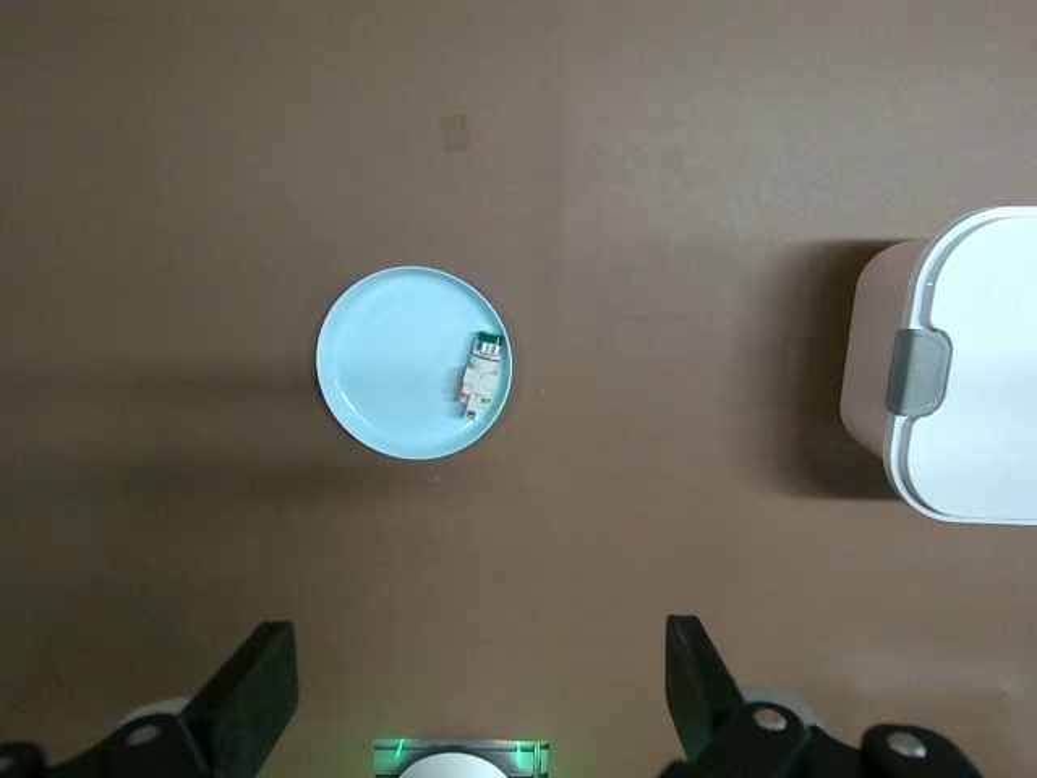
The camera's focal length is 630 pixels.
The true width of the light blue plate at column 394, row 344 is 18.5 cm.
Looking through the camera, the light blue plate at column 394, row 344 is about 60.3 cm away.
